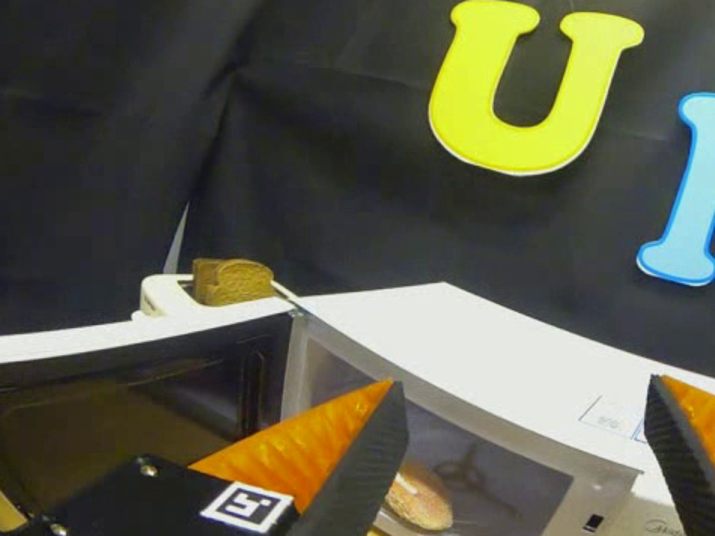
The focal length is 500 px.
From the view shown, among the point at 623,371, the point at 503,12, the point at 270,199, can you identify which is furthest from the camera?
the point at 270,199

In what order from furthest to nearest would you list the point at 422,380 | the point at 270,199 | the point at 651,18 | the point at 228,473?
1. the point at 270,199
2. the point at 651,18
3. the point at 422,380
4. the point at 228,473

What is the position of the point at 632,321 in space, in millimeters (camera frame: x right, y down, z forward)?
(362, 95, 572)

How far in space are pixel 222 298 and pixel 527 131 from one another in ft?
1.622

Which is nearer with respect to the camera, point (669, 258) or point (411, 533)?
point (411, 533)

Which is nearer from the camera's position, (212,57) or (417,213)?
(417,213)

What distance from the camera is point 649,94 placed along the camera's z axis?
0.533 metres

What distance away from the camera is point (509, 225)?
67.4 cm

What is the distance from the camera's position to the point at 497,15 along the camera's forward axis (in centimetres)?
66.3

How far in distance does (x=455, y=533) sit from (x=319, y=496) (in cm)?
39.2

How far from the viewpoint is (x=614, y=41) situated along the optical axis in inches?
21.56

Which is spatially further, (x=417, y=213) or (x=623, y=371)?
(x=417, y=213)

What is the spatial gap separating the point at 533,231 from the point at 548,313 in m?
0.139

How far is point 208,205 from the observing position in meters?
1.001

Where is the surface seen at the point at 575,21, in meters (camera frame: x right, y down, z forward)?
(0.310, -0.424, 0.584)

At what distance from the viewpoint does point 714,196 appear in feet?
1.598

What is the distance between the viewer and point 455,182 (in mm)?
726

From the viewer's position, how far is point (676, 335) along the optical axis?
535mm

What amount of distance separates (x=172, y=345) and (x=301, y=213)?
2.064 ft

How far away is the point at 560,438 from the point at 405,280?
53.0 cm

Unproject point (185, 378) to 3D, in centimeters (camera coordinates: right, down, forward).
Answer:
(-13.4, 9.5, 34.2)

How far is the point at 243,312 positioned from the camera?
38.1 centimetres

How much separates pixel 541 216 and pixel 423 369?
401 millimetres
